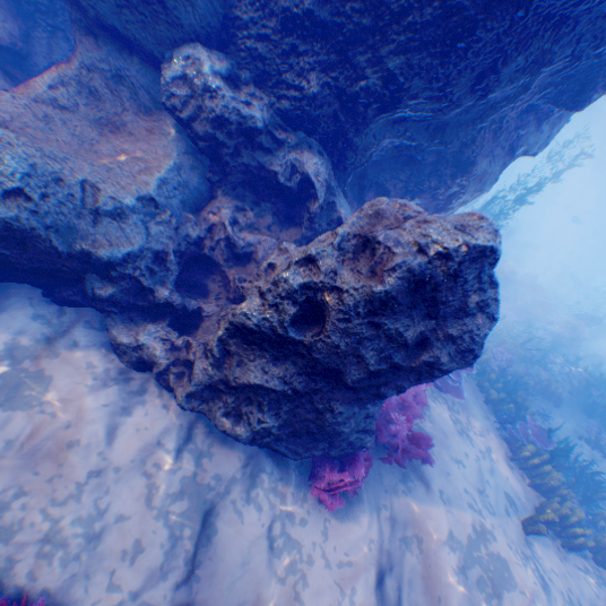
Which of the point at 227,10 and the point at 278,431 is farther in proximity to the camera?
the point at 227,10

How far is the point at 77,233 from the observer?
4.35 meters

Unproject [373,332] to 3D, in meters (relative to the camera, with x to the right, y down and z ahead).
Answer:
(0.73, 0.31, 3.65)

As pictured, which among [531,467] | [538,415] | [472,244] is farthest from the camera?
[538,415]

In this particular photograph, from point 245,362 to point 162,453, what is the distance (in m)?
1.62

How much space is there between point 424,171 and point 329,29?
314cm

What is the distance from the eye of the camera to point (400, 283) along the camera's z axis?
11.2 feet

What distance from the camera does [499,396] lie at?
9927 mm

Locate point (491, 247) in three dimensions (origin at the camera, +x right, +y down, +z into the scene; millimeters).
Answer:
(1760, -514, 3336)

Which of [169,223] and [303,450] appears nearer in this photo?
[303,450]

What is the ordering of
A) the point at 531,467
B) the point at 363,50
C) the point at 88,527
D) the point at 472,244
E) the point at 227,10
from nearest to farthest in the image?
1. the point at 472,244
2. the point at 88,527
3. the point at 363,50
4. the point at 227,10
5. the point at 531,467

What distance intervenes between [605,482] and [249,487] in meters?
10.6

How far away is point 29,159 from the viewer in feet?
13.4

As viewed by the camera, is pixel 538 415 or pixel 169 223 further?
pixel 538 415

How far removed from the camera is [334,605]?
4293 mm

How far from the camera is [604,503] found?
31.0 feet

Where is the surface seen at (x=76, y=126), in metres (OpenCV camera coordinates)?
(-3.12, -2.43, 5.27)

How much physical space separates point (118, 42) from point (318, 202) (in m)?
3.51

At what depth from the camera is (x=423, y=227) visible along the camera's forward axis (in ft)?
11.6

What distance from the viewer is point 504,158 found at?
22.1 ft

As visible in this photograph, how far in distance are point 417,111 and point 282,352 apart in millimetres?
3894

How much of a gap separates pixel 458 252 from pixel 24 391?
5.05 m

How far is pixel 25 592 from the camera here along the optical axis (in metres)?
3.18
